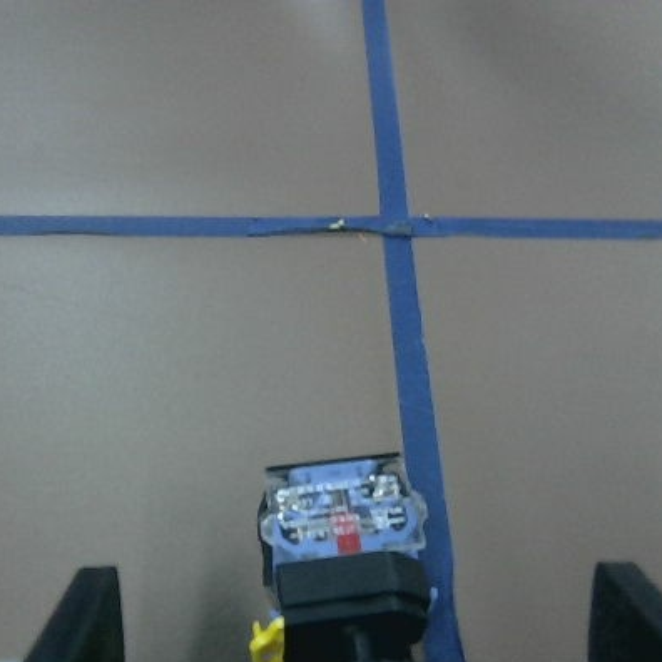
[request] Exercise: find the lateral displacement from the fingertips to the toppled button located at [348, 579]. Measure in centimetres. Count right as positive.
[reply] -0.1
